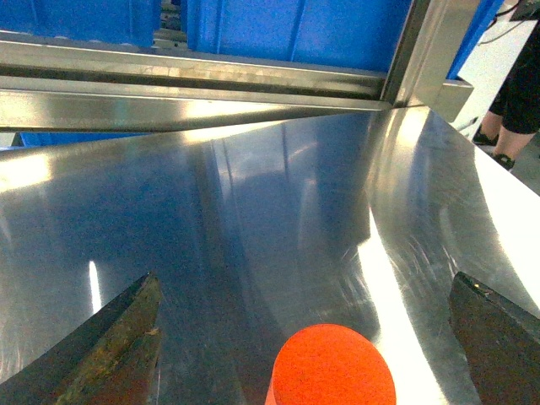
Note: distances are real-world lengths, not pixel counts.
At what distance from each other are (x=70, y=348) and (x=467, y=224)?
0.356m

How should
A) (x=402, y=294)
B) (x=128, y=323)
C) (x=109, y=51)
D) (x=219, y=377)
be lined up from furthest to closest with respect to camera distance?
(x=109, y=51) > (x=402, y=294) > (x=219, y=377) > (x=128, y=323)

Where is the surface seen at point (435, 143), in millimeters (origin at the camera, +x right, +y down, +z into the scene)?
(208, -87, 441)

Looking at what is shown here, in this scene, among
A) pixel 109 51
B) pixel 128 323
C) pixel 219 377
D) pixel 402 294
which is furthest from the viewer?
pixel 109 51

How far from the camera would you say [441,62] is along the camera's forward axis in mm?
461

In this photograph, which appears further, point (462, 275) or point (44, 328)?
point (44, 328)

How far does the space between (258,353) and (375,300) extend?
10.0 cm

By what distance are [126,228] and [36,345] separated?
0.106 m

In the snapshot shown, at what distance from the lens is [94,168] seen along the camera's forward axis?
0.340 meters

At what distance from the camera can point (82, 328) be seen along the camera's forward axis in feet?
0.239

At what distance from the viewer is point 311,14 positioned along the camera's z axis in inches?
17.32

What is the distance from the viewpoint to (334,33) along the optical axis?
0.466 m

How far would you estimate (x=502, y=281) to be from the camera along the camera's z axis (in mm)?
287

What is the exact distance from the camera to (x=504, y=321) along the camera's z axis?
3.04 inches

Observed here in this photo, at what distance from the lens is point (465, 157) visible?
42.6 centimetres

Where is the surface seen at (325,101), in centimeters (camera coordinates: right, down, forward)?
(7.0, -15.6, 48.6)

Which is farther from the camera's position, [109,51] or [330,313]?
[109,51]

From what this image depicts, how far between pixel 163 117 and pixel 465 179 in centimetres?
36.4

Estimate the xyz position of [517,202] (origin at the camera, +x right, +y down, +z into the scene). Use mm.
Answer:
(265, -8, 369)

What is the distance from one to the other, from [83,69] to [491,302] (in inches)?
17.34

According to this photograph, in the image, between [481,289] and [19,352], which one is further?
[19,352]

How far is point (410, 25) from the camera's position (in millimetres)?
424

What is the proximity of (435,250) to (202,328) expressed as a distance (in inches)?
8.41
